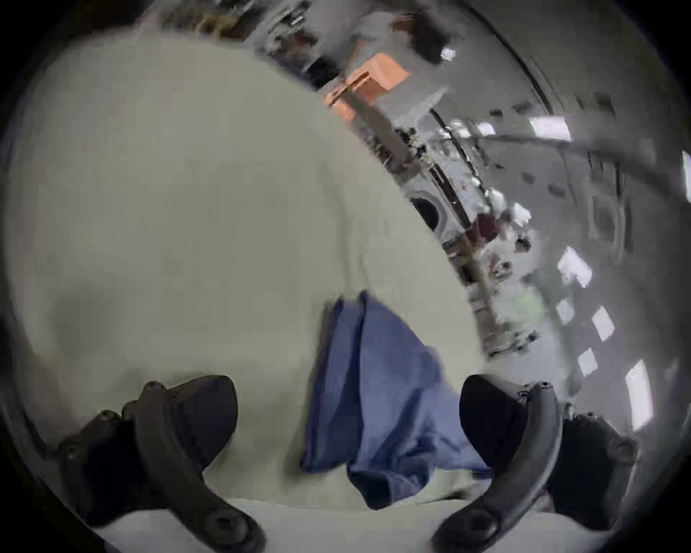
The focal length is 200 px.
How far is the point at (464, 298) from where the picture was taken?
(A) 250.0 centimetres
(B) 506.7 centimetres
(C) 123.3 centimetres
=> C
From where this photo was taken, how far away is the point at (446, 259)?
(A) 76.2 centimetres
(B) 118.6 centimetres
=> B
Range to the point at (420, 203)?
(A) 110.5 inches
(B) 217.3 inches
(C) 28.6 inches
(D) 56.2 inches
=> D
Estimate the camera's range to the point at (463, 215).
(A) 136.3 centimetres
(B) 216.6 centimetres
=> A
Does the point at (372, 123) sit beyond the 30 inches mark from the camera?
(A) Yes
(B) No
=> A
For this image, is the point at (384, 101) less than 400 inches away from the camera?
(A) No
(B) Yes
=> B
